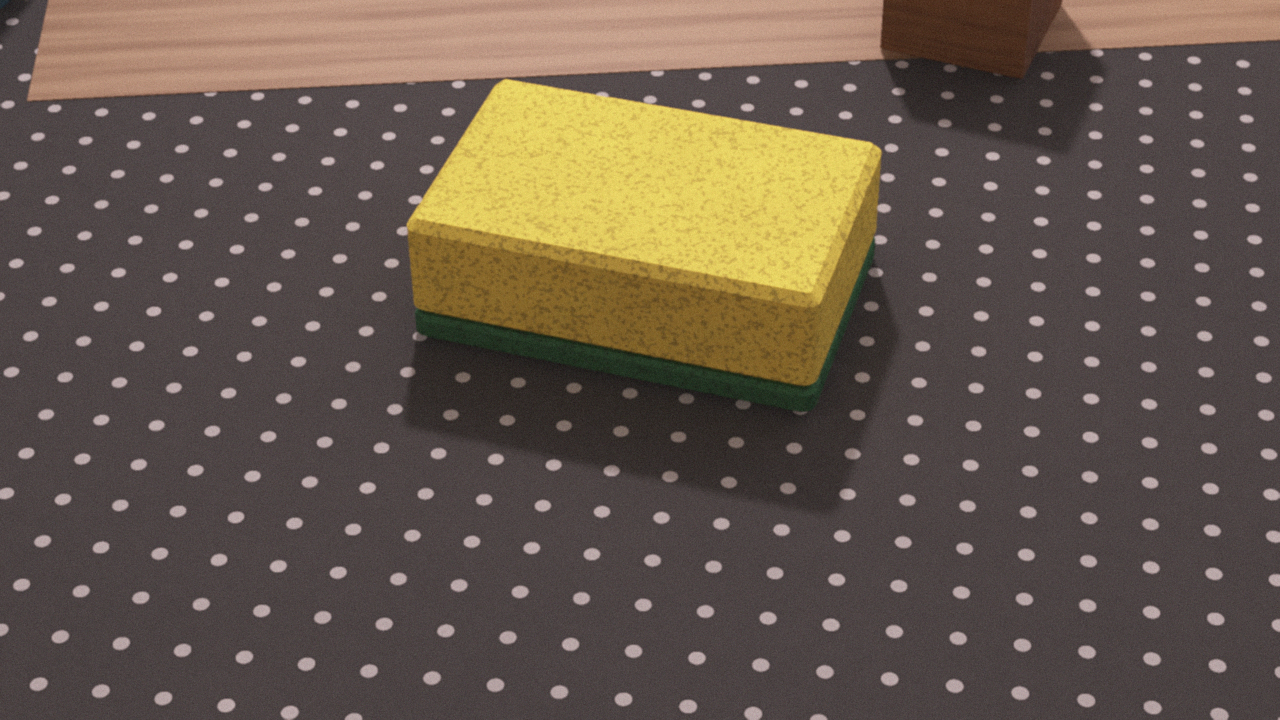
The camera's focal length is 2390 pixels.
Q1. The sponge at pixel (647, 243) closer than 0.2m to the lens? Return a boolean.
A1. False

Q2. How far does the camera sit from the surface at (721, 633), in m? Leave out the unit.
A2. 0.430

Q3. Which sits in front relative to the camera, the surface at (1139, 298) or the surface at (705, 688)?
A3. surface at (705, 688)

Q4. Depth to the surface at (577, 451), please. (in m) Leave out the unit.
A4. 0.467

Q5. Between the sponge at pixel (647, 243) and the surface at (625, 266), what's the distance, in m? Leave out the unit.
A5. 0.007

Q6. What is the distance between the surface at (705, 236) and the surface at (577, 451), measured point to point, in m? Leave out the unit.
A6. 0.049

